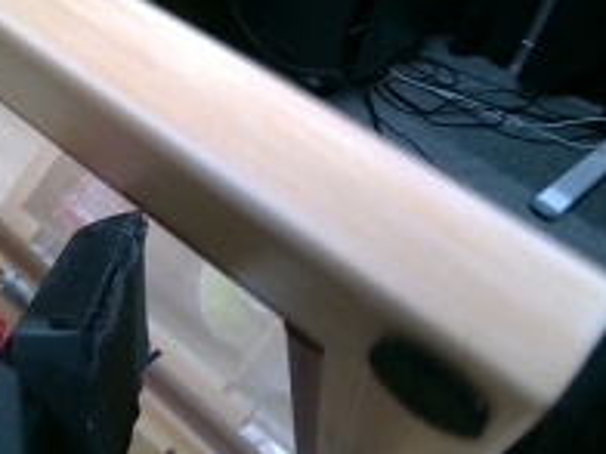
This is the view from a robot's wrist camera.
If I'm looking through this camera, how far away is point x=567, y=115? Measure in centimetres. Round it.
201 centimetres.
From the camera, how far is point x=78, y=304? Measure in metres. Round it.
0.07 metres.
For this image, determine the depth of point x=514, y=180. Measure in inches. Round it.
69 inches.
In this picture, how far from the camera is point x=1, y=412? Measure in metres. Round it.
0.06 metres.
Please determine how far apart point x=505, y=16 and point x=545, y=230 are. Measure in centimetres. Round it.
77 centimetres.
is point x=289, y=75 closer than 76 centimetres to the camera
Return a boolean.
False
